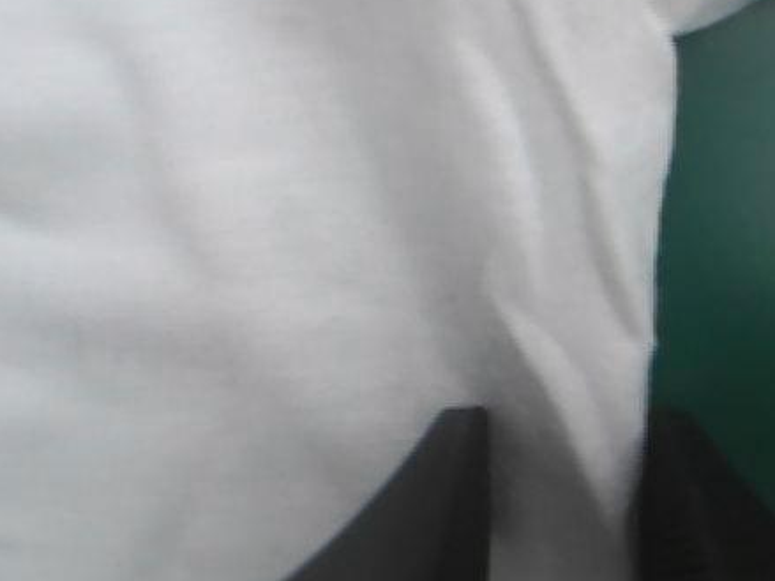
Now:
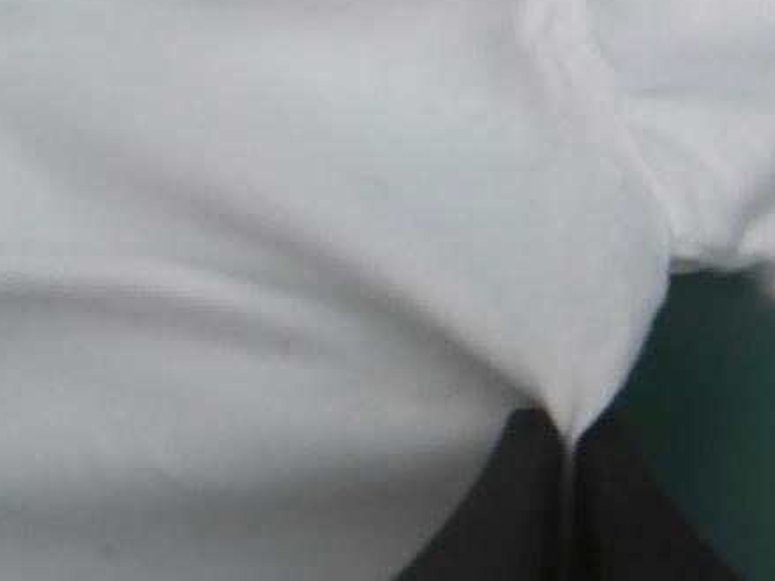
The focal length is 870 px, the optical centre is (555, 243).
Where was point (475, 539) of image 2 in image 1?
on the gripper
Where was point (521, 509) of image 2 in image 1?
on the gripper
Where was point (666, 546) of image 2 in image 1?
on the gripper
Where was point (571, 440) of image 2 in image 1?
on the gripper
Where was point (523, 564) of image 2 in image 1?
on the gripper
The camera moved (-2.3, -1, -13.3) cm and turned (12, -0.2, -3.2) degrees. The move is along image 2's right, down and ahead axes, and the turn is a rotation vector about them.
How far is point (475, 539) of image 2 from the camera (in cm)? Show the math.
Match in image 1: it moves with the camera, so can't triangulate
Estimated depth ≈ 8.5 cm
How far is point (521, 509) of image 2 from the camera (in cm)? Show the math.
Match in image 1: it moves with the camera, so can't triangulate
Estimated depth ≈ 9.1 cm
